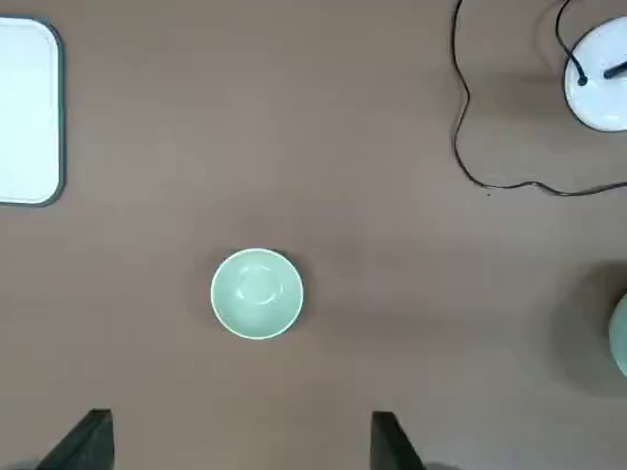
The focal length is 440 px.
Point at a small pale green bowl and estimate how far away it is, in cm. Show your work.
Position in the image: (257, 287)
Opposite edges: (211, 293), (302, 293)
Size in the image = 302 - 211 = 91 px
Physical size ≈ 12.2 cm
Distance from the camera = focal length · physical size / size in the image = 440 · 12.2 / 91 = 59.0 cm
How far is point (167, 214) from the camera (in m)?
0.608
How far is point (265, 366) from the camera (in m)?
0.637
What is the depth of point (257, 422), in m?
0.649
